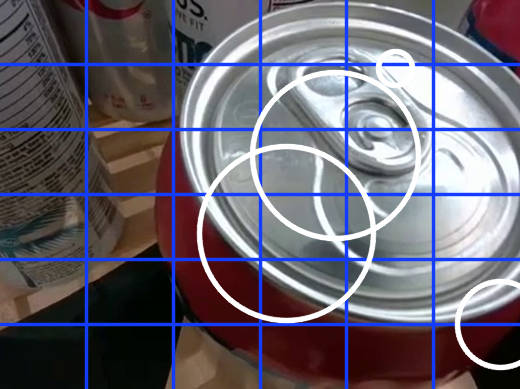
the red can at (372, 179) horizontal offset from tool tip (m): right: 0.004
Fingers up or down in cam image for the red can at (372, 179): up
